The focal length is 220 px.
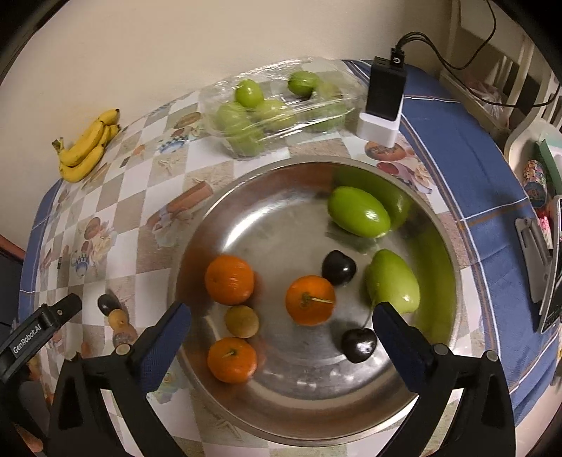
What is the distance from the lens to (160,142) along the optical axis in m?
0.29

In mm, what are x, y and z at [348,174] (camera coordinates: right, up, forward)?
(62, 61, 182)

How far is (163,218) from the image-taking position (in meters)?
0.23

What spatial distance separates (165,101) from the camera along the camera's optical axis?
35.3 centimetres

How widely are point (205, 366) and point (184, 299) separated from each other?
58 mm

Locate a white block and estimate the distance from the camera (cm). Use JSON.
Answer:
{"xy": [377, 130], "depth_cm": 20.4}

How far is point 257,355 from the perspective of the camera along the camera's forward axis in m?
0.16

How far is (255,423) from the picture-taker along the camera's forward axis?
113 mm

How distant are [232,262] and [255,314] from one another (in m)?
0.04

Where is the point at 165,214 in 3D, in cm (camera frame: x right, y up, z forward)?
(-13.6, 3.2, 23.1)

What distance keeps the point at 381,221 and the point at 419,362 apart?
123 mm

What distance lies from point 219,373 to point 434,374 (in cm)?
13.8

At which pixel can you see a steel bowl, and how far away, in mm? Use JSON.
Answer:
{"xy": [253, 415], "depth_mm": 121}

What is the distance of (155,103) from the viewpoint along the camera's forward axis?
34.9cm

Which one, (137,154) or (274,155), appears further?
(137,154)

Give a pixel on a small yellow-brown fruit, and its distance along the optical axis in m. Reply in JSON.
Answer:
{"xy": [241, 321], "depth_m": 0.154}

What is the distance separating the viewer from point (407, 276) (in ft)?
0.43

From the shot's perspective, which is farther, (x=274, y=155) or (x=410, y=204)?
(x=274, y=155)

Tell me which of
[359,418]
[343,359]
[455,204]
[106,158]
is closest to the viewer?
[359,418]

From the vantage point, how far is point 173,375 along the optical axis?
0.16 meters
